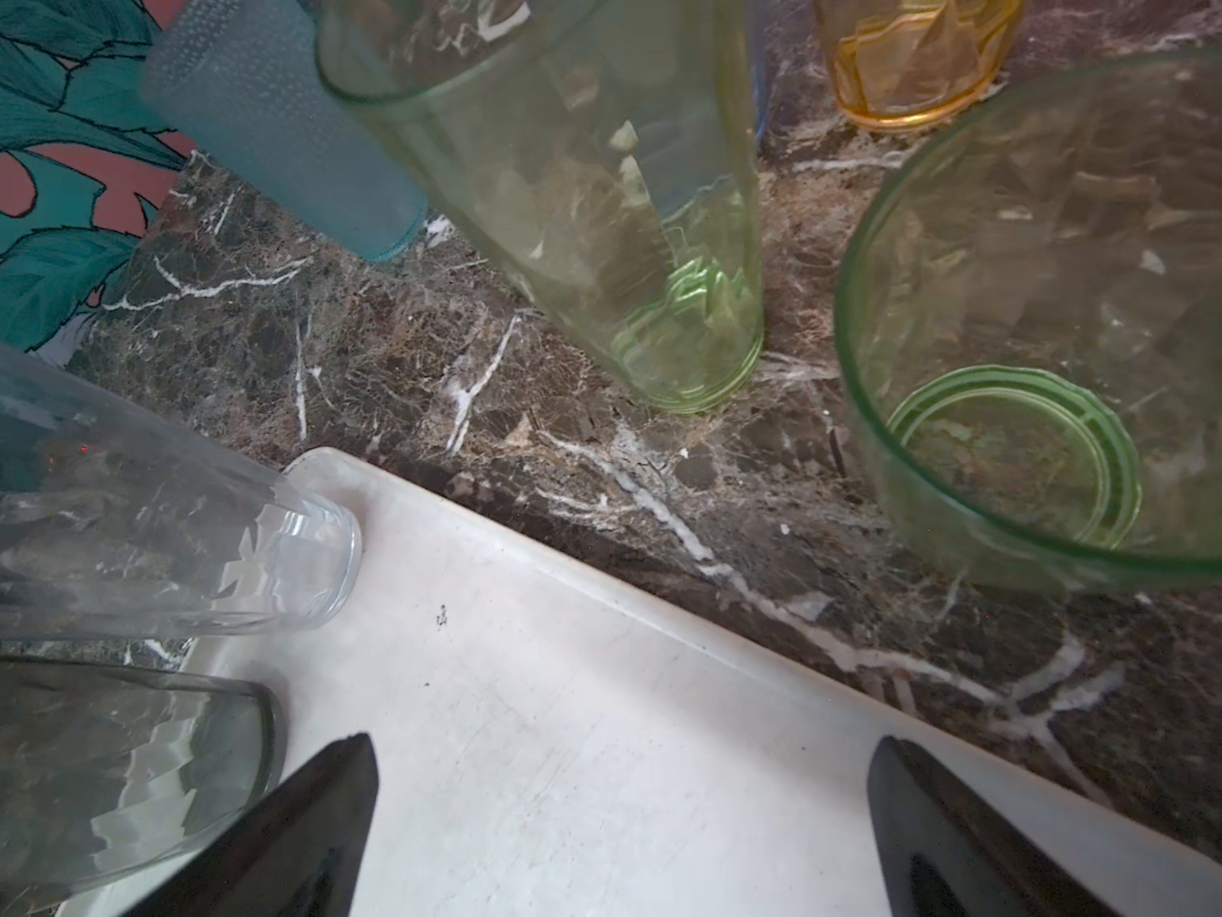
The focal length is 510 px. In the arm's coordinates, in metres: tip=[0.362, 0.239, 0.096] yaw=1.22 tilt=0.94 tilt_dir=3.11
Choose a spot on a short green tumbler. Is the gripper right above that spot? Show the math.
Short green tumbler: pixel (1094, 319)
Spot straight below the gripper: (717, 744)
Error right in the picture ~ 0.111 m
Error up in the picture ~ 0.094 m
Picture right, in the arm's axes = (cos(yaw), sin(yaw)) = (cos(1.22), sin(1.22)) = (0.344, 0.939)
Picture up, in the arm's axes = (-sin(yaw), cos(yaw)) = (-0.939, 0.344)
Move = error right * picture right + error up * picture up = 0.111 * (0.344, 0.939) + 0.094 * (-0.939, 0.344) = (-0.050, 0.137) m
New position = tip + move = (0.362, 0.239) + (-0.050, 0.137) = (0.312, 0.376) m
Distance to move = sqrt((-0.050)**2 + 0.137**2) = 0.146 m
Lined up (within 0.02 m)? 0.146 >= 0.02, so no
